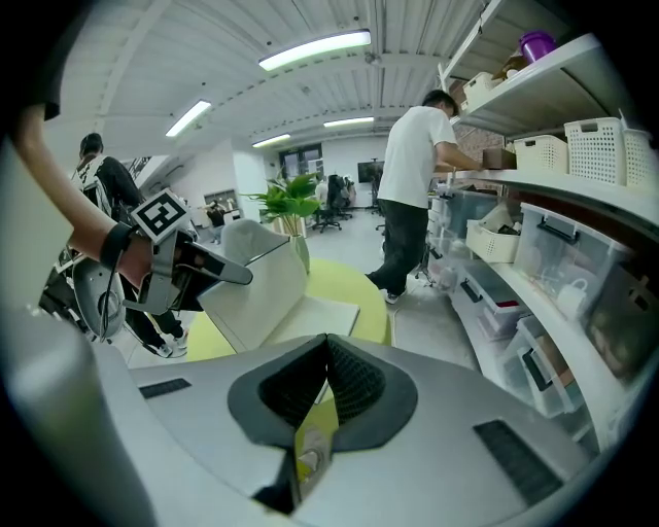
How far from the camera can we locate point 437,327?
0.965m

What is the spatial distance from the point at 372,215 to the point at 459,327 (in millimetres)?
3981

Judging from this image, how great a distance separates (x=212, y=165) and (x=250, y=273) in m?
5.451

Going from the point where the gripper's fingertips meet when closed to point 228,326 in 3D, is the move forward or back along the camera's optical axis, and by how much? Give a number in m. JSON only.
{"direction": "forward", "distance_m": 0.089}

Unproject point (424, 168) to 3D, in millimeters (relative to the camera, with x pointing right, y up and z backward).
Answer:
(519, 502, -706)

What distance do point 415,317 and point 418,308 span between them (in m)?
0.112

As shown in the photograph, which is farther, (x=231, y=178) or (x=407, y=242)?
(x=231, y=178)

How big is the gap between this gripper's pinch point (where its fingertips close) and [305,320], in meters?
0.233

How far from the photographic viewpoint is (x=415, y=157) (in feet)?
2.298

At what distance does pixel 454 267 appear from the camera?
90.6cm

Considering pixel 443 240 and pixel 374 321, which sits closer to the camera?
pixel 374 321

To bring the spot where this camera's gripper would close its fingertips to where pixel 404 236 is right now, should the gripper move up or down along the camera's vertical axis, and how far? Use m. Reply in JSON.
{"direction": "up", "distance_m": 0.201}

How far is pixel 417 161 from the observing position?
0.702m

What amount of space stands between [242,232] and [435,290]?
5.567 feet

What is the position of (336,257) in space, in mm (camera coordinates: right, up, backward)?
(85, 24, -2198)

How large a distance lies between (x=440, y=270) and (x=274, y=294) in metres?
1.244

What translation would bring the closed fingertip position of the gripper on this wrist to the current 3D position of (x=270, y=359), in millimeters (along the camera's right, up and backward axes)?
(-24, 1, 36)

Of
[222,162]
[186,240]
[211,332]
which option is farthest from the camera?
[222,162]

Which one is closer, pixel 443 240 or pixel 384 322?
pixel 384 322

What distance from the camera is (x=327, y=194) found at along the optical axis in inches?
116.81

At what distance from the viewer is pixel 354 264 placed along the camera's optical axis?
6.567ft

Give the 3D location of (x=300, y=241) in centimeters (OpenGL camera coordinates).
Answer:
(-8.7, 5.3, -44.4)

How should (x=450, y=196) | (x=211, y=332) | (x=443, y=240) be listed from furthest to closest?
1. (x=443, y=240)
2. (x=450, y=196)
3. (x=211, y=332)

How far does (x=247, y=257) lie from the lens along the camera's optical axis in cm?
98.3

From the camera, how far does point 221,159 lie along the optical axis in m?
3.437

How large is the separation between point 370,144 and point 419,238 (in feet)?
16.672

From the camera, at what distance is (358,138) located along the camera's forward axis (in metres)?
4.324
